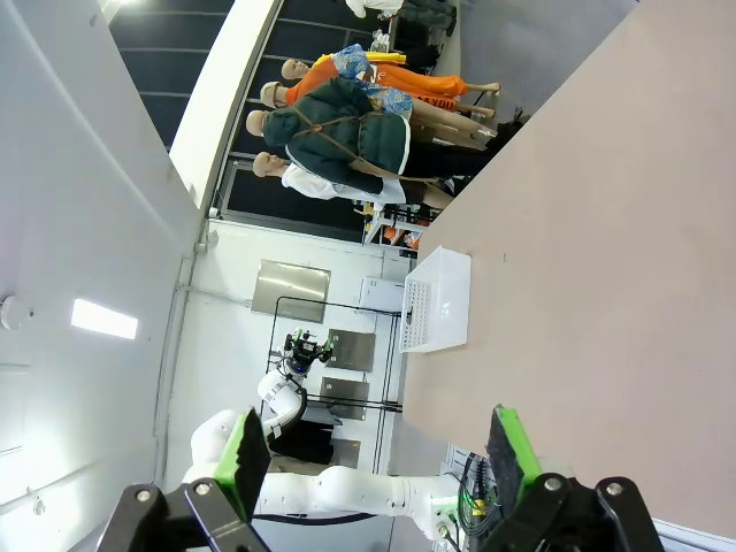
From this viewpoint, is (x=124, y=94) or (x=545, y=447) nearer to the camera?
(x=545, y=447)

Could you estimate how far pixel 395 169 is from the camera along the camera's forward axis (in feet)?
6.944

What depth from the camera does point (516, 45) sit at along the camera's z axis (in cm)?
253.7

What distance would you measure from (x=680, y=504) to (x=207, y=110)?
16.376 feet

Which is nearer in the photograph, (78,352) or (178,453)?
(78,352)

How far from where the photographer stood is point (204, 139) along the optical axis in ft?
13.586

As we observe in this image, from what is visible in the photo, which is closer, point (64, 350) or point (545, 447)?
point (545, 447)

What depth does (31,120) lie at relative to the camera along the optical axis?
1261 mm

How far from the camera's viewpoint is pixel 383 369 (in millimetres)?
4333

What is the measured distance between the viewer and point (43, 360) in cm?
173.9

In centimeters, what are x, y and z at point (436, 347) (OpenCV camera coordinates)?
(15.0, 12.7, 95.5)

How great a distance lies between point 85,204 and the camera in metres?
1.944

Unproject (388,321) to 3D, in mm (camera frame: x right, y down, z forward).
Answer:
(179, 304, 4438)

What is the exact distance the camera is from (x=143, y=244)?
2.923 m

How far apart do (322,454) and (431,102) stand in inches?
128.71

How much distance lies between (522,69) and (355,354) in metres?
3.106

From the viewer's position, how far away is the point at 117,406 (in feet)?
9.251

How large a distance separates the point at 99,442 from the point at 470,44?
4.770 m

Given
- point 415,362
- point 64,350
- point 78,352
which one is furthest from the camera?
point 78,352

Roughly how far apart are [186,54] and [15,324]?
400.6 centimetres

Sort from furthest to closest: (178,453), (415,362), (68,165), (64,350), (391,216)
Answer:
(178,453) → (391,216) → (64,350) → (68,165) → (415,362)

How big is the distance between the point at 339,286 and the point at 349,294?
13.2 cm

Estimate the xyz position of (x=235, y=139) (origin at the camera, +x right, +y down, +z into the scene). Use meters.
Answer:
(-1.611, -1.813, 4.566)
